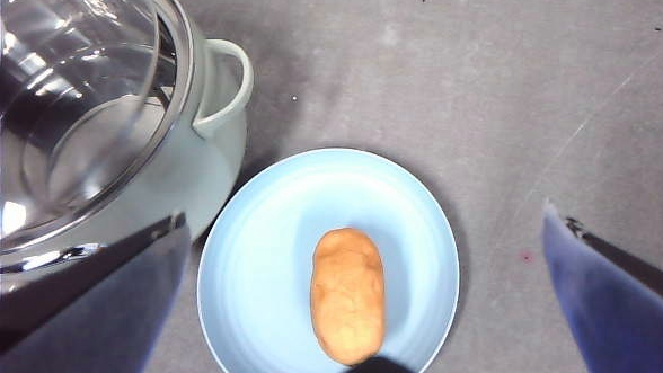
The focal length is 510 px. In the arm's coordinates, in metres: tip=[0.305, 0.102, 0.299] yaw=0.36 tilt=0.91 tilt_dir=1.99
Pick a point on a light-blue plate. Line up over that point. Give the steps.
Light-blue plate: pixel (256, 264)
Going straight down, the gripper lands at: (391, 356)
Error right in the picture: about -0.109 m
Error up in the picture: about 0.069 m
Picture right, in the arm's axes = (cos(yaw), sin(yaw)) = (cos(0.36), sin(0.36)) = (0.936, 0.352)
Picture up, in the arm's axes = (-sin(yaw), cos(yaw)) = (-0.352, 0.936)
Move = error right * picture right + error up * picture up = -0.109 * (0.936, 0.352) + 0.069 * (-0.352, 0.936) = (-0.126, 0.026) m
Goal = tip + move = (0.305, 0.102) + (-0.126, 0.026) = (0.179, 0.128) m
Distance to move = sqrt((-0.126)^2 + 0.026^2) = 0.129 m
Already lined up (within 0.02 m)? 0.129 >= 0.02, so no
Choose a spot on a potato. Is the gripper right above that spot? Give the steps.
Potato: pixel (346, 282)
Going straight down, the gripper lands at: (391, 356)
Error right in the picture: about -0.029 m
Error up in the picture: about 0.041 m
Picture right, in the arm's axes = (cos(yaw), sin(yaw)) = (cos(0.36), sin(0.36)) = (0.936, 0.352)
Picture up, in the arm's axes = (-sin(yaw), cos(yaw)) = (-0.352, 0.936)
Move = error right * picture right + error up * picture up = -0.029 * (0.936, 0.352) + 0.041 * (-0.352, 0.936) = (-0.042, 0.028) m
Goal = tip + move = (0.305, 0.102) + (-0.042, 0.028) = (0.263, 0.130) m
Distance to move = sqrt((-0.042)^2 + 0.028^2) = 0.050 m
Lined up (within 0.02 m)? 0.050 >= 0.02, so no
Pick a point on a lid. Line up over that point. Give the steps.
Lid: pixel (79, 61)
Going straight down, the gripper lands at: (391, 356)
Error right in the picture: about -0.270 m
Error up in the picture: about 0.233 m
Picture right, in the arm's axes = (cos(yaw), sin(yaw)) = (cos(0.36), sin(0.36)) = (0.936, 0.352)
Picture up, in the arm's axes = (-sin(yaw), cos(yaw)) = (-0.352, 0.936)
Move = error right * picture right + error up * picture up = -0.270 * (0.936, 0.352) + 0.233 * (-0.352, 0.936) = (-0.335, 0.123) m
Goal = tip + move = (0.305, 0.102) + (-0.335, 0.123) = (-0.030, 0.225) m
Distance to move = sqrt((-0.335)^2 + 0.123^2) = 0.357 m
Already lined up (within 0.02 m)? 0.357 >= 0.02, so no
